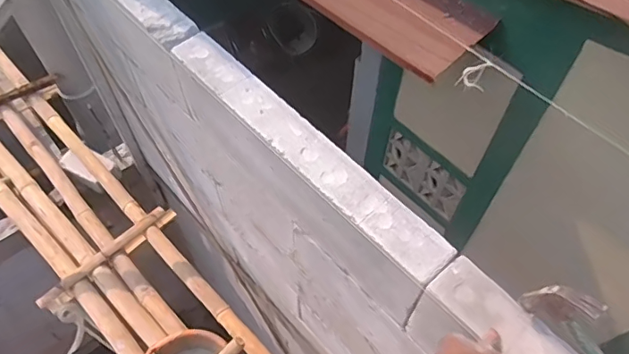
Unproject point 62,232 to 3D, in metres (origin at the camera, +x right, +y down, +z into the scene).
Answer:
(-0.801, 0.177, 1.584)

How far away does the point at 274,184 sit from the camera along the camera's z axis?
897mm

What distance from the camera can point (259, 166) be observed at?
2.928ft

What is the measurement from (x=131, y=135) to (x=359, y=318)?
1.085m

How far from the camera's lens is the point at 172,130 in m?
1.234

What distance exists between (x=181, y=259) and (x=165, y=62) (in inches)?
31.29

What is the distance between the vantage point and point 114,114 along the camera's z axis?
159.7cm

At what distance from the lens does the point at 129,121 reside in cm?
160.2

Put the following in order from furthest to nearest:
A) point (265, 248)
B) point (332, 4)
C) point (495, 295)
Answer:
point (332, 4), point (265, 248), point (495, 295)

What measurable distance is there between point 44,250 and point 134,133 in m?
0.460

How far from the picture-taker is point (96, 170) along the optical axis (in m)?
1.723

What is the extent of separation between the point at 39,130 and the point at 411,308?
1.619 metres

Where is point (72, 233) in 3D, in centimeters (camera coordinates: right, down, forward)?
(-77.0, 18.1, 159.0)

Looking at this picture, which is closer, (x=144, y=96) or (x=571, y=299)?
(x=571, y=299)

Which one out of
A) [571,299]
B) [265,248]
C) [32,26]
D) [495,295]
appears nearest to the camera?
[571,299]

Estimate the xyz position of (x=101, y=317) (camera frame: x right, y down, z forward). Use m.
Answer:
(-0.612, 0.404, 1.433)

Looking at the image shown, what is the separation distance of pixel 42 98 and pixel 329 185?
1.551 meters

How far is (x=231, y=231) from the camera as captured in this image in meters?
1.408

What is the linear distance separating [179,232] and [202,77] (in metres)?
1.377

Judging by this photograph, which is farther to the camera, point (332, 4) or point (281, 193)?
point (332, 4)

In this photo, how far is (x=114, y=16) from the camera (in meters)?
1.024

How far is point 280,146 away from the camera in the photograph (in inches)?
30.88

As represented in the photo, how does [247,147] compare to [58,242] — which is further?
[58,242]
